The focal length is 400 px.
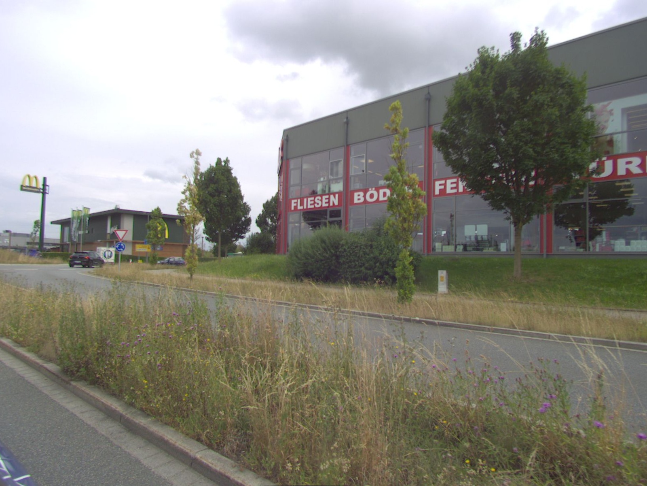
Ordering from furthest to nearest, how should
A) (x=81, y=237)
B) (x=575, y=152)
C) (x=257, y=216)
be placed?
1. (x=81, y=237)
2. (x=257, y=216)
3. (x=575, y=152)

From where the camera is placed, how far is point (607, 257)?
18674 mm

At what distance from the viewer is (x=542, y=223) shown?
70.2ft

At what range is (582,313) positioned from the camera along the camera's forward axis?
976 centimetres

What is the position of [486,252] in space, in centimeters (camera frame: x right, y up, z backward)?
(921, -52, -2319)

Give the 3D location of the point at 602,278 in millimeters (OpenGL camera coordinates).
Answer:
(10353, -1281, -15390)

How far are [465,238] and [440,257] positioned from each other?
562cm

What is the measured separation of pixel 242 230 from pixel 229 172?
14451 mm

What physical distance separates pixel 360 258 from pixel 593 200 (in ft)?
38.4

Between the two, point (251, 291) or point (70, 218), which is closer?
point (251, 291)

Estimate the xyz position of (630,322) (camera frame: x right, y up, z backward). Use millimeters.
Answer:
(6520, -1642, -8845)

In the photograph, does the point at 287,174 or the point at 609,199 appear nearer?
the point at 609,199

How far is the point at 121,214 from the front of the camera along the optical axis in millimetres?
69123

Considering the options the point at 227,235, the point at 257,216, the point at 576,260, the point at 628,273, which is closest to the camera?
the point at 628,273

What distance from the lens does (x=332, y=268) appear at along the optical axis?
19321 mm

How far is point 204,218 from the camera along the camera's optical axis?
60.1 feet

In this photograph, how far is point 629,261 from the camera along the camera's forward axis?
1710cm

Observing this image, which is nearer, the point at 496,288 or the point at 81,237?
the point at 496,288

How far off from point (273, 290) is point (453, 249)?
13655 millimetres

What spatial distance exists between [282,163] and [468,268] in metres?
20.7

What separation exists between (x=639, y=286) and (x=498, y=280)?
442 centimetres

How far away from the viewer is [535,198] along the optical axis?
15833 millimetres

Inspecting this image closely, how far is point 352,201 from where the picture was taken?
97.7 feet
